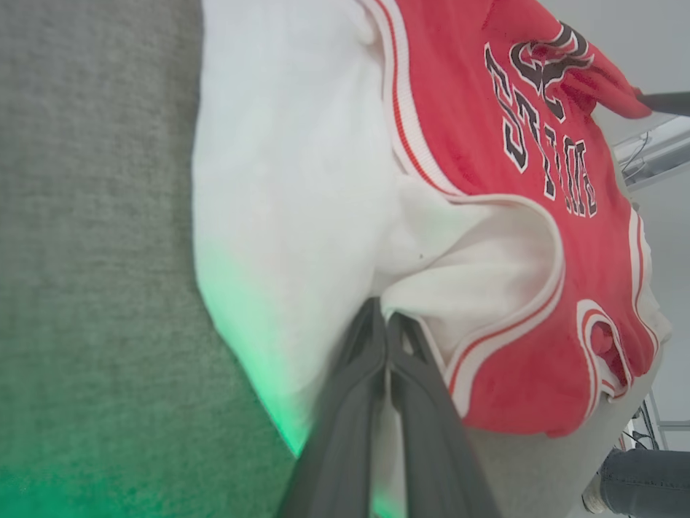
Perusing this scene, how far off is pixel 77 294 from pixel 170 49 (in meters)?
0.069

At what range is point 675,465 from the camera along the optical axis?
24.99 inches

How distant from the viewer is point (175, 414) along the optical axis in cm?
9.0

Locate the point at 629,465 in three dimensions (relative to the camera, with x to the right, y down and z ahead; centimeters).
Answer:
(62.7, 46.3, 70.6)

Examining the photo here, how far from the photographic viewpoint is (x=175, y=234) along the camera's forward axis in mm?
96

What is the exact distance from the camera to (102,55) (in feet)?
0.300

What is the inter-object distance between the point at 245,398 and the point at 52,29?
10.2 cm

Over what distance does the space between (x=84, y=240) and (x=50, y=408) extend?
3.5cm

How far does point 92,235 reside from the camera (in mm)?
84

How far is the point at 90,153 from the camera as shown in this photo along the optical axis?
0.281 feet

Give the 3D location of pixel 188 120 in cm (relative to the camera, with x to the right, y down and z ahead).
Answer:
(-4.3, -3.8, 10.2)

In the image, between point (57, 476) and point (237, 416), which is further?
point (237, 416)

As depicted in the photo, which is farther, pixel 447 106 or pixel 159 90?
pixel 447 106

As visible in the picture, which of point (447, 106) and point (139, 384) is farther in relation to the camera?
point (447, 106)

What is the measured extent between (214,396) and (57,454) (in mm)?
32

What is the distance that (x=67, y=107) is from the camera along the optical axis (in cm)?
8.5

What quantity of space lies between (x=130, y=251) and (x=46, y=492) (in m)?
0.051

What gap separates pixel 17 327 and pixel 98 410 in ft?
0.076

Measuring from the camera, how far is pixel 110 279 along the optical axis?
0.085 metres

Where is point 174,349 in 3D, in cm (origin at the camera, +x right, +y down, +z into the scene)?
(-4.1, 2.2, 9.3)

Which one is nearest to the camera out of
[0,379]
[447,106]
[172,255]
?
[0,379]

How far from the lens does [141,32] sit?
0.323ft

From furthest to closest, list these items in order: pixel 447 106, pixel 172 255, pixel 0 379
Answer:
pixel 447 106 > pixel 172 255 > pixel 0 379
